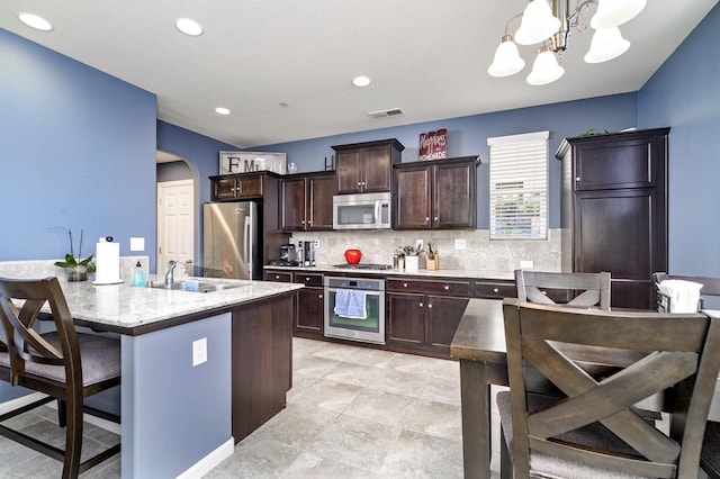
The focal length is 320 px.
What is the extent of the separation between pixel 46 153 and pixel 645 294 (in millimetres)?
5130

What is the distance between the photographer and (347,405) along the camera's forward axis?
7.97ft

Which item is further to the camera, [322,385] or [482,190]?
[482,190]

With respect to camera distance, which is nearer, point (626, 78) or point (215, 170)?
point (626, 78)

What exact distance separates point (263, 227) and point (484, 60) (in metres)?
3.29

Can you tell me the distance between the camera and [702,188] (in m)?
2.22

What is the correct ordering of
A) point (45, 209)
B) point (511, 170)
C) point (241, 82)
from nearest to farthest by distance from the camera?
point (45, 209) < point (241, 82) < point (511, 170)

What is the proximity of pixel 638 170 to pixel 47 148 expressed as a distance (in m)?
4.96

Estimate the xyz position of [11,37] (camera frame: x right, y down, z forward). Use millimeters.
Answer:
(-2650, -1537, 2410)

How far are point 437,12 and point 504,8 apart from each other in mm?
436

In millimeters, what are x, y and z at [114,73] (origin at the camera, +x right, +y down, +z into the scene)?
(-2295, -1549, 2957)

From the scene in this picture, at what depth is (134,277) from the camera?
228 centimetres

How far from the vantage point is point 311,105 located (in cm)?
365

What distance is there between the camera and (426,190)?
3.86 m

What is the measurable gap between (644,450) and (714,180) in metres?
2.22

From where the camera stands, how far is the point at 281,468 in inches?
68.4

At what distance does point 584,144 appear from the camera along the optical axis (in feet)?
9.46

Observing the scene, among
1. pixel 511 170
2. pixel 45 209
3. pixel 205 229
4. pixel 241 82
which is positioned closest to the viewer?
pixel 45 209

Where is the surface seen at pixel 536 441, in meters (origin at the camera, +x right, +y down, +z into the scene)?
(0.53, 0.61, 0.95)

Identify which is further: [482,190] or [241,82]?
[482,190]

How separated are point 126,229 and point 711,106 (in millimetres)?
4836

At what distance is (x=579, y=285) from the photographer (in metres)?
1.86

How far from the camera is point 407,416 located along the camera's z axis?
7.48 ft
